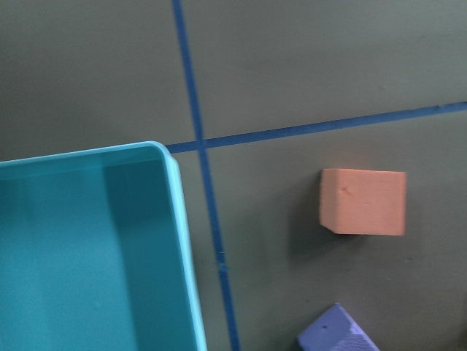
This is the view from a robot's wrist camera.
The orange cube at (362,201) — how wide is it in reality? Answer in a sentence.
Measured across, the orange cube at (362,201) comes to 8cm.
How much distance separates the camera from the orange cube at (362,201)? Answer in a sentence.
From the viewpoint of this photo, the orange cube at (362,201) is 31cm away.
